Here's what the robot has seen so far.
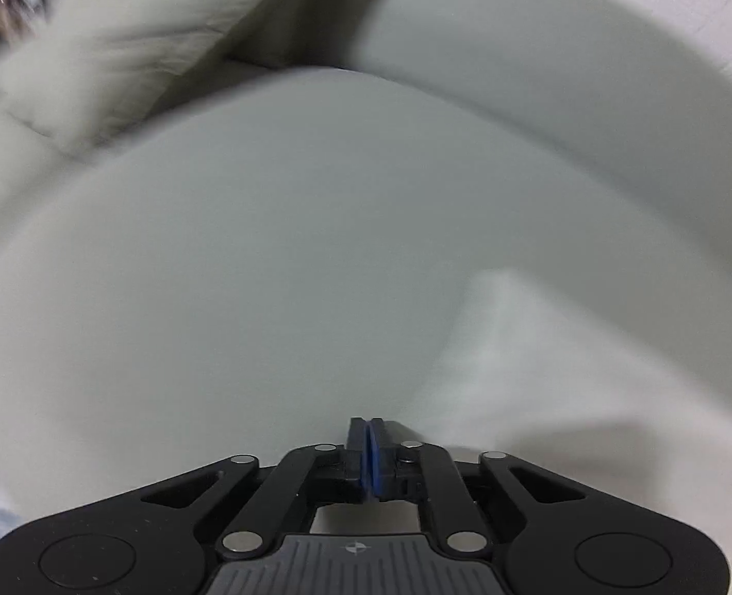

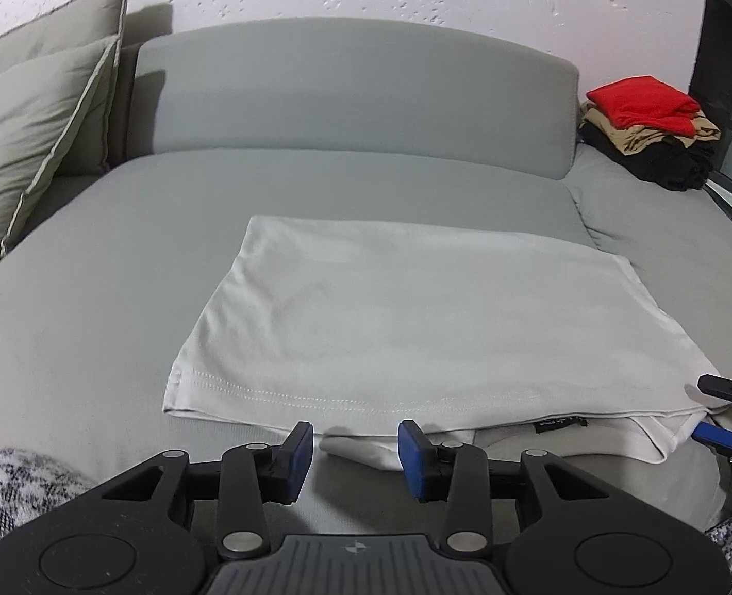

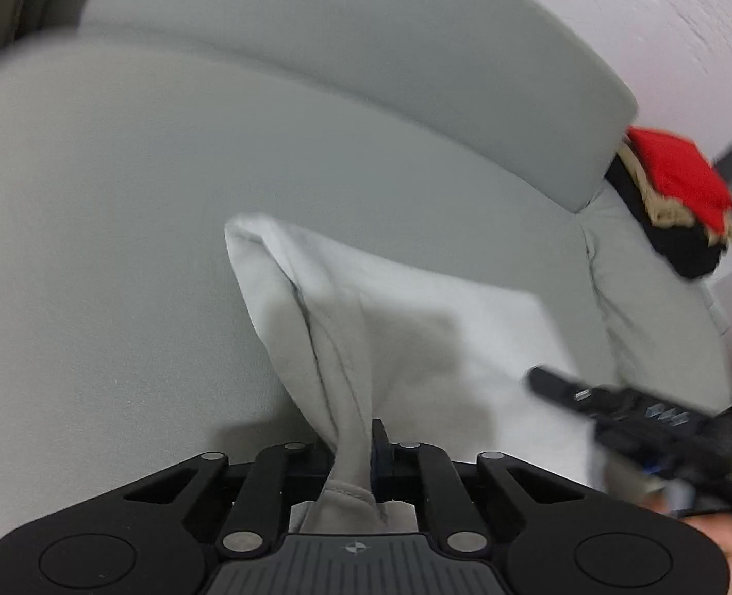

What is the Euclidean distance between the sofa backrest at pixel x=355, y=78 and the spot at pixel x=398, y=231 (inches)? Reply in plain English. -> The distance is about 9.6 in.
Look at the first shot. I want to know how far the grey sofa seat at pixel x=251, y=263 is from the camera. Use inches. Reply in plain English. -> 7.8 in or so.
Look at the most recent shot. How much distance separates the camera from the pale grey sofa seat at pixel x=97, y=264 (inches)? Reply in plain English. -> Somewhere near 6.7 in.
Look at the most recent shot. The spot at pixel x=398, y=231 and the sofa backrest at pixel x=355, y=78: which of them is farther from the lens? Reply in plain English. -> That's the sofa backrest at pixel x=355, y=78.
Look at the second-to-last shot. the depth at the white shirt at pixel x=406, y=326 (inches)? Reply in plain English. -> 10.4 in from the camera.
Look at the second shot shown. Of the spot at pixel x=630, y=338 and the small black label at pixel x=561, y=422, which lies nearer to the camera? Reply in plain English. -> Pretty sure it's the small black label at pixel x=561, y=422.
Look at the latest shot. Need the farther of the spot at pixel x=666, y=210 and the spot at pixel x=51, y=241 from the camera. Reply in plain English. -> The spot at pixel x=666, y=210 is deeper.
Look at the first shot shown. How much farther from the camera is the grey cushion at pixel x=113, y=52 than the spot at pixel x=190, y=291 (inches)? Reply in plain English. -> Roughly 4.9 in farther from the camera.
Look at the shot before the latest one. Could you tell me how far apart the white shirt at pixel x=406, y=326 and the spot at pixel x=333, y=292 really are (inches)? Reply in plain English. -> About 2.5 in, straight-line.
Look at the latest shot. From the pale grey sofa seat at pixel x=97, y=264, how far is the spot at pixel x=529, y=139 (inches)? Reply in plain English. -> 20.1 in or so.
